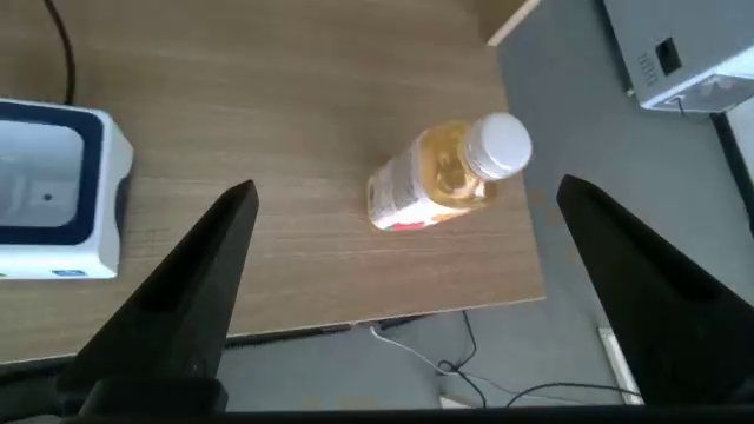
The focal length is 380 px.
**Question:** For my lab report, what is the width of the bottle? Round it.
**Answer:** 7 centimetres.

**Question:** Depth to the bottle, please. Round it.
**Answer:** 26 centimetres.

